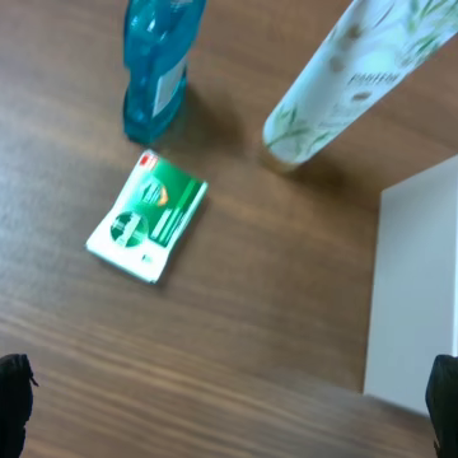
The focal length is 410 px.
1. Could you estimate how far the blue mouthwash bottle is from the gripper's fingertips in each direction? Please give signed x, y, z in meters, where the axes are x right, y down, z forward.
(-0.036, -0.146, 0.125)
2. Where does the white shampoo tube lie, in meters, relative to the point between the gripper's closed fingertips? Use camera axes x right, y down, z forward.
(0.081, -0.134, 0.114)
